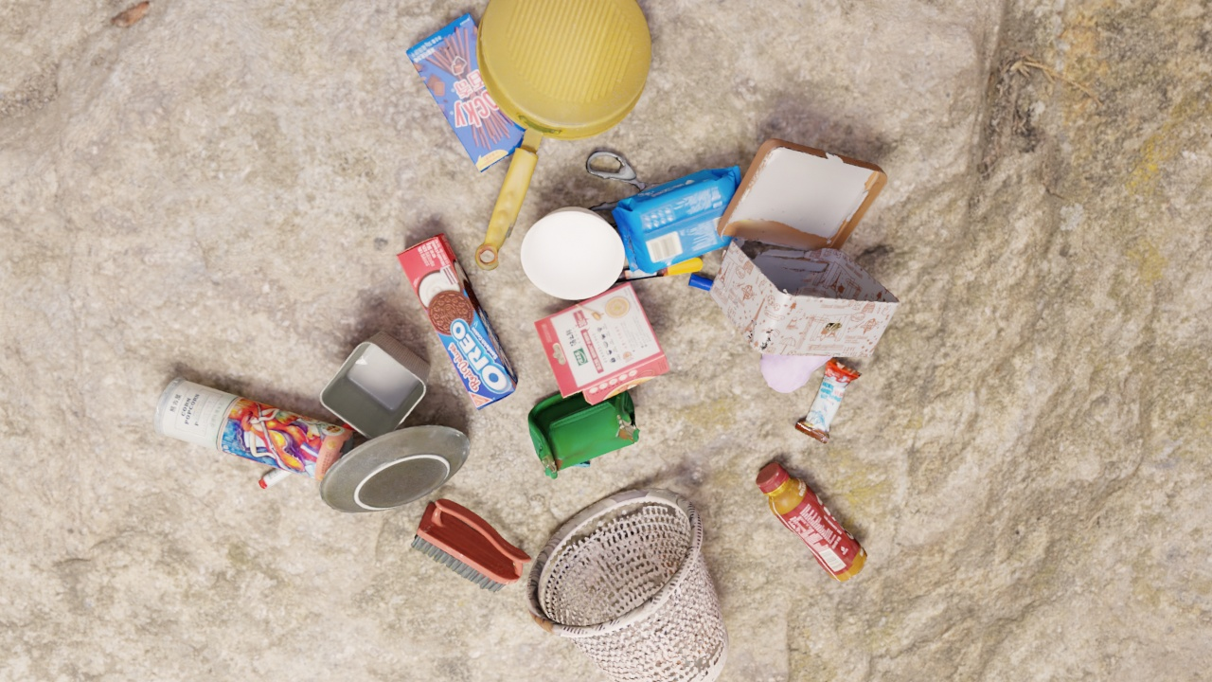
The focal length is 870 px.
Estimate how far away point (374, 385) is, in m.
0.960
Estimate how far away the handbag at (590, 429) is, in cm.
103.5
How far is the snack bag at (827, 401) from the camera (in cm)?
110.4
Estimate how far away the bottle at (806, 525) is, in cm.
111.4
